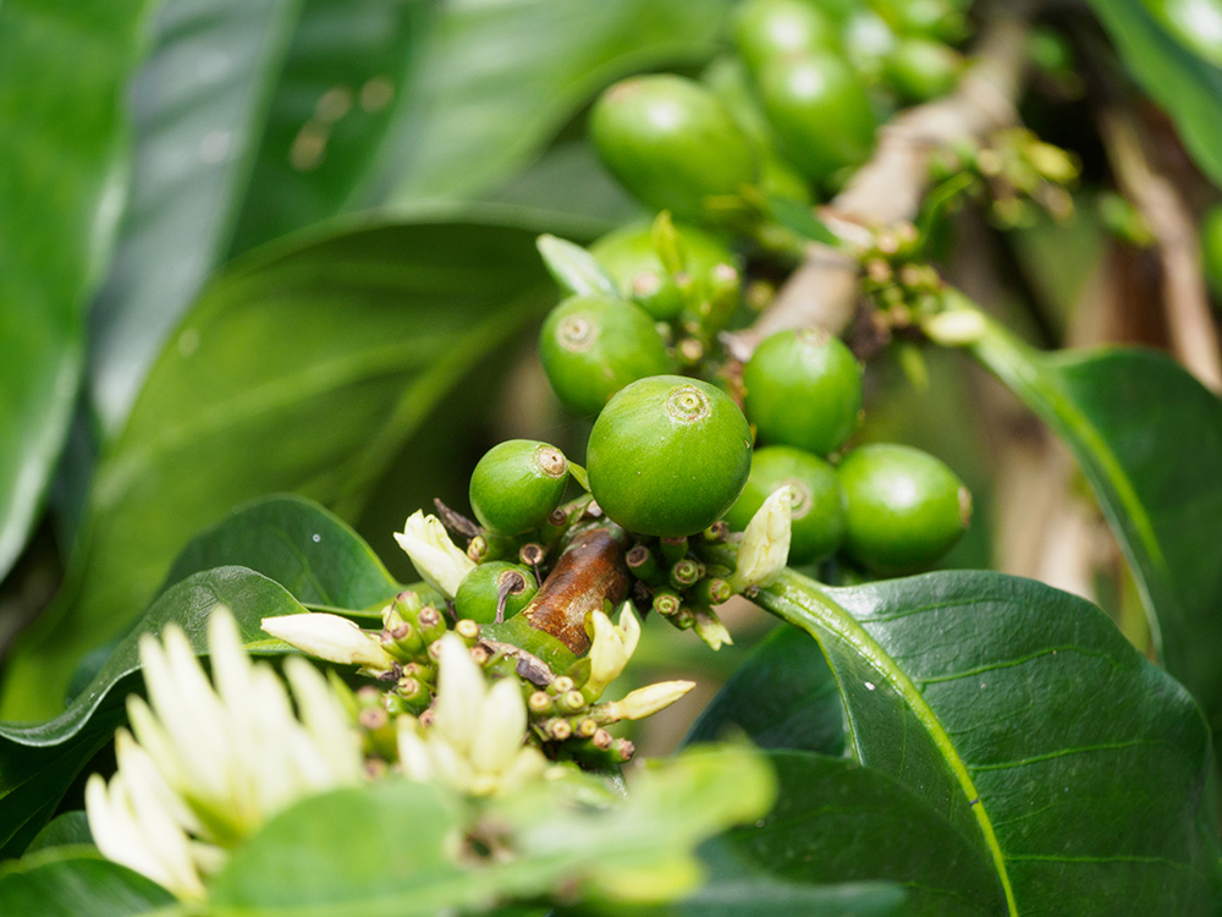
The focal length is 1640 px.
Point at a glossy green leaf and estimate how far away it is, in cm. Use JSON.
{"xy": [293, 553], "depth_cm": 15.0}
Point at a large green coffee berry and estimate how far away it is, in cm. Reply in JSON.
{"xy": [669, 456], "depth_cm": 12.7}
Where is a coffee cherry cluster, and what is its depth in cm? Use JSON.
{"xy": [851, 489], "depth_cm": 15.6}
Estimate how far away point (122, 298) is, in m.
0.226
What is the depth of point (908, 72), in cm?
22.9
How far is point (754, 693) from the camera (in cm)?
16.2
